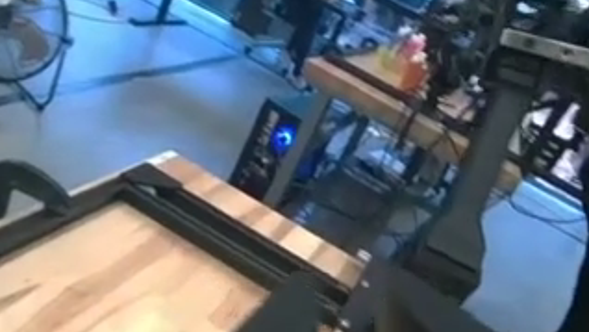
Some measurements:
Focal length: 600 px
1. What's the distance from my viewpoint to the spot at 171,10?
approximately 477 cm
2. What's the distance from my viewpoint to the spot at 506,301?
approximately 288 cm
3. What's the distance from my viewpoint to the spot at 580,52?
approximately 32 cm
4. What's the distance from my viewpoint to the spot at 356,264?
approximately 83 cm
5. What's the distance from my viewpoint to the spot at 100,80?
approximately 340 cm
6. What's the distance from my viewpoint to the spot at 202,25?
approximately 477 cm
